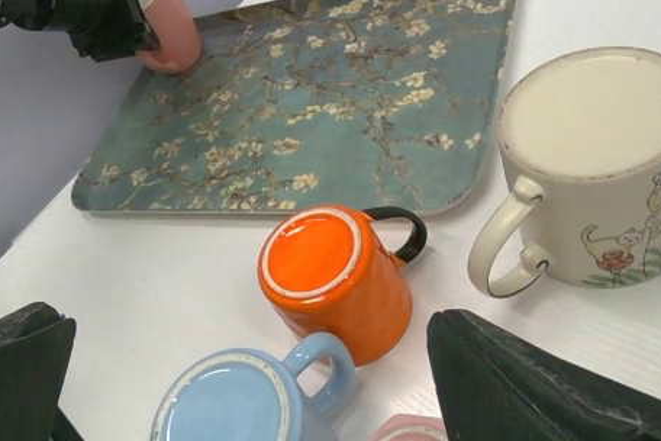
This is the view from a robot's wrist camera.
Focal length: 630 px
Q1. A sideways reach starts at the cream mug near (602, 113) and ends at the orange mug near (332, 280). Which image direction is that, left or right?
A1. Left

Q2. Seen from the camera, is the motion right or left when the hand shifts sideways from where the cream mug near (602, 113) is to where the blue mug near (242, 435) is?
A2. Left

Q3. Which of the orange mug near (332, 280) or the blue mug near (242, 435) leaves more empty space between itself and the top of the image?
A3. The blue mug

